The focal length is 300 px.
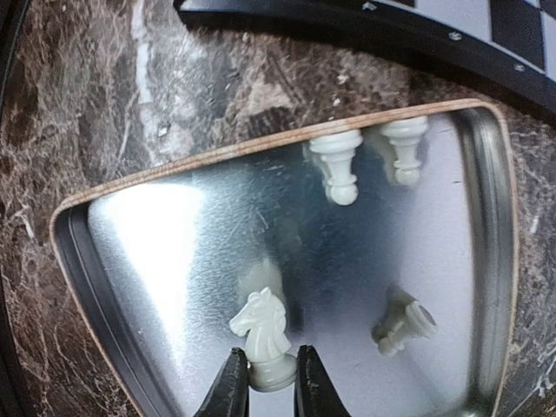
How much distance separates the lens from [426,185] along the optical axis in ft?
0.322

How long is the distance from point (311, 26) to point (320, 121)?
3.2cm

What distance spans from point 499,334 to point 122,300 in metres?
0.168

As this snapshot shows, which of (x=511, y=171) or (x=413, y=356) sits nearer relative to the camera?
(x=511, y=171)

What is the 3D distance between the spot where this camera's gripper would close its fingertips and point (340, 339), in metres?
0.031

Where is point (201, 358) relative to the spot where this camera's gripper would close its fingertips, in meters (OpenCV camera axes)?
(-0.029, 0.009, 0.016)

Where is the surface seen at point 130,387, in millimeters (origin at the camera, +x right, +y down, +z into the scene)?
(-59, 75, 101)

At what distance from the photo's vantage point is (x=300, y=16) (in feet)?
0.253

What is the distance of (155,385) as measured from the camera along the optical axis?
0.110m

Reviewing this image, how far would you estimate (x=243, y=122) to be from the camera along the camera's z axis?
0.097 m

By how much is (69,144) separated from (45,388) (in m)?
0.145

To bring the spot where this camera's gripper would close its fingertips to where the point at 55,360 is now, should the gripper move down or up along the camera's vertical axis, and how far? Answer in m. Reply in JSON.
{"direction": "down", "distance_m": 0.028}

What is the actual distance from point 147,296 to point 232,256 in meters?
0.039

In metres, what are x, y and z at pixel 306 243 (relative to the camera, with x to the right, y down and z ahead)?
(0.012, 0.012, 0.102)

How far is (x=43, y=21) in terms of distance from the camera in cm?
9.0

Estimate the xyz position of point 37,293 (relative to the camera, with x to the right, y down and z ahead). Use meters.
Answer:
(-0.112, 0.040, 0.109)

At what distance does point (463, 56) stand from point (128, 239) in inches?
5.37

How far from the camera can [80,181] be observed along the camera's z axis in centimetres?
10.1

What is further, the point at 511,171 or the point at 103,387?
the point at 103,387

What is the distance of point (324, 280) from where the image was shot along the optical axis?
10.4 cm

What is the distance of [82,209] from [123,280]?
3.2 centimetres

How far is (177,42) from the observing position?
0.093 metres

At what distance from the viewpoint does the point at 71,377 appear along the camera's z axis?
117 millimetres

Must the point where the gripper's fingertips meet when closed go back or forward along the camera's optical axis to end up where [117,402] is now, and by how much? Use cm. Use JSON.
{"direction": "forward", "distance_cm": 2.5}

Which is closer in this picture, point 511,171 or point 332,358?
point 511,171
